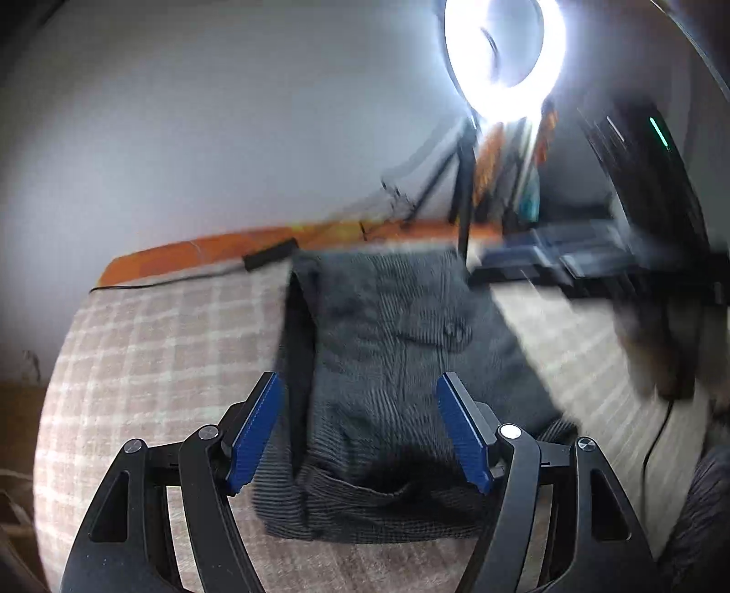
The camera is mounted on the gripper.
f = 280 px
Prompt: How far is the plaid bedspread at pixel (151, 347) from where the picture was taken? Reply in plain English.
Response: Relative to the camera, the plaid bedspread at pixel (151, 347) sits at a depth of 21.3 cm.

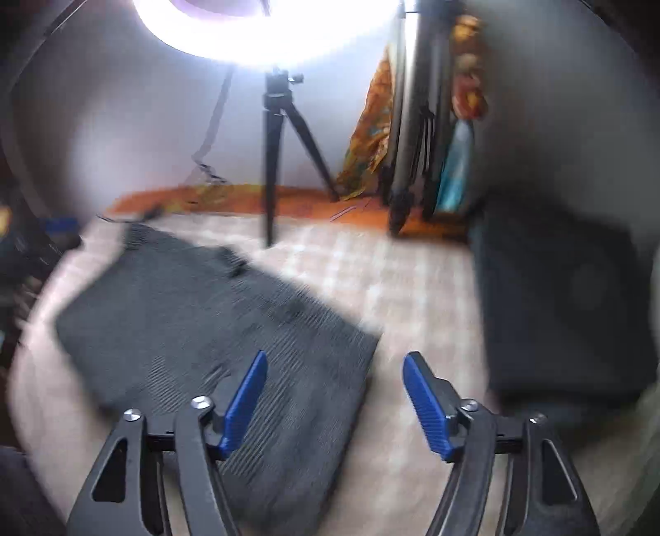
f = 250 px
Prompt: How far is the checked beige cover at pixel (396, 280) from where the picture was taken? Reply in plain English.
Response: Relative to the camera, the checked beige cover at pixel (396, 280) sits at a depth of 24.4 cm.

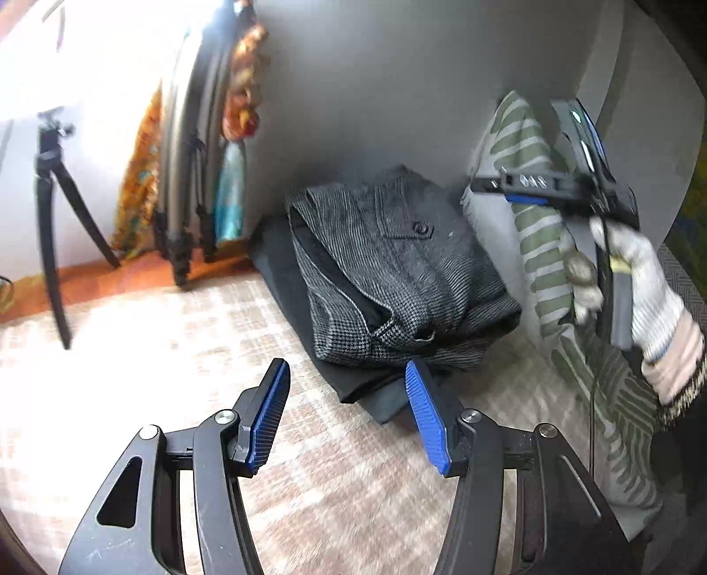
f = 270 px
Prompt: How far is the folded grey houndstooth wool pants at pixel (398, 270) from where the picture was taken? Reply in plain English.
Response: Relative to the camera, the folded grey houndstooth wool pants at pixel (398, 270) sits at a depth of 22.8 cm.

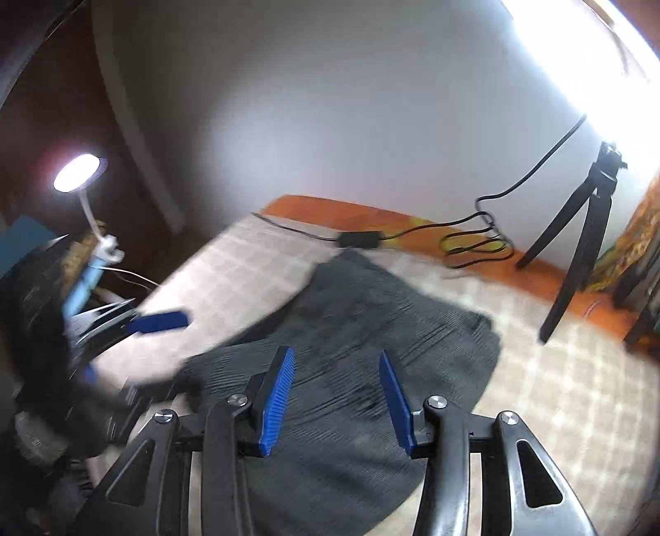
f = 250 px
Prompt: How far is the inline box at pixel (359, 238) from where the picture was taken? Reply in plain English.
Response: Relative to the camera, the inline box at pixel (359, 238) sits at a depth of 37.5 cm.

